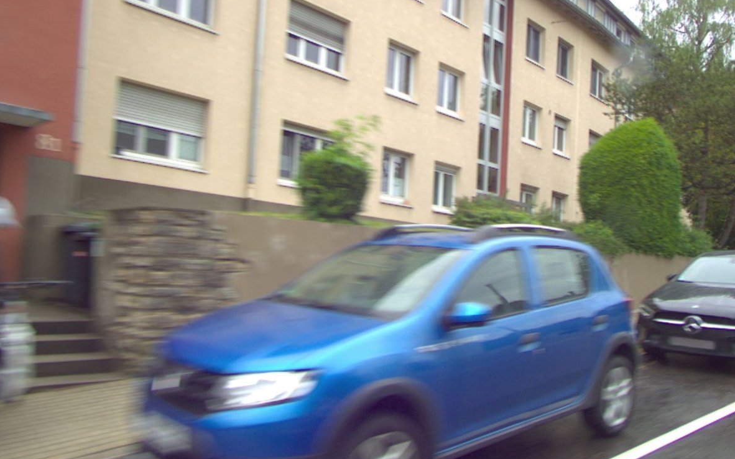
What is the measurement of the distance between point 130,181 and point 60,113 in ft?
7.89

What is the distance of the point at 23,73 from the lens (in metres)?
8.74

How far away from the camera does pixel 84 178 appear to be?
10.8 metres

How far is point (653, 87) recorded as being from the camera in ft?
51.8

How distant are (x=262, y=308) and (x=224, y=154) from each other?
30.8ft

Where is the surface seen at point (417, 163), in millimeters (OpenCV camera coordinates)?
(1370, -1762, 16983)

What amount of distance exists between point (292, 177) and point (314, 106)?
7.06 m

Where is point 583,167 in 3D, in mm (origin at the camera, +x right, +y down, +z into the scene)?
(4482, -1233, 12795)

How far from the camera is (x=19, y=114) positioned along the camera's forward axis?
8.12 m

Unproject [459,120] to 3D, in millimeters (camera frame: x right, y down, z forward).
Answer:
(2733, -3120, 18294)

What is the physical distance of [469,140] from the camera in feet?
61.2

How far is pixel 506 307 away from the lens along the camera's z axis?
426 cm

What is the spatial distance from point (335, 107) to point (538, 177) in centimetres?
945

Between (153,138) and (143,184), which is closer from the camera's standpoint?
(143,184)

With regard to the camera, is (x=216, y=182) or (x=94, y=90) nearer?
(x=94, y=90)

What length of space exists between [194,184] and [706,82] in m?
13.0

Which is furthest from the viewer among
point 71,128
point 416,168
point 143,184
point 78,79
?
point 416,168

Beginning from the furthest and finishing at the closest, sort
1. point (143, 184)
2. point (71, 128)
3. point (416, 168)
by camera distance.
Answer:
point (416, 168), point (143, 184), point (71, 128)

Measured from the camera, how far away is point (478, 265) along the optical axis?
3862 mm

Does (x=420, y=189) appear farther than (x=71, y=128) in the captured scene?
Yes

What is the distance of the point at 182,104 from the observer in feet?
40.4

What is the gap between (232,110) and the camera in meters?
12.9

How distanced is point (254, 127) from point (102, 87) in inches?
123
